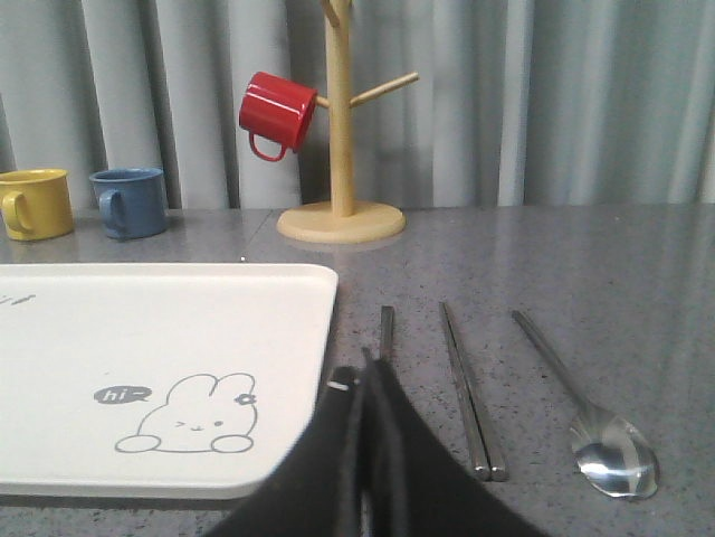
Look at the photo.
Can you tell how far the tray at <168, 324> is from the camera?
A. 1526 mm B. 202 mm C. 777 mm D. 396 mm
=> D
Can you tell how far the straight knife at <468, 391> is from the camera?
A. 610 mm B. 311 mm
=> B
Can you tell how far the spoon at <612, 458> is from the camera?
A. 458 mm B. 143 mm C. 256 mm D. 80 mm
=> C
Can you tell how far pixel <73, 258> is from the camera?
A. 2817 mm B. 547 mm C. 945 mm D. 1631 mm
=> B
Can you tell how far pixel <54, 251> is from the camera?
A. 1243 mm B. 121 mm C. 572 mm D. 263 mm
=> C
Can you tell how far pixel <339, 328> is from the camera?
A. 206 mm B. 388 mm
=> B
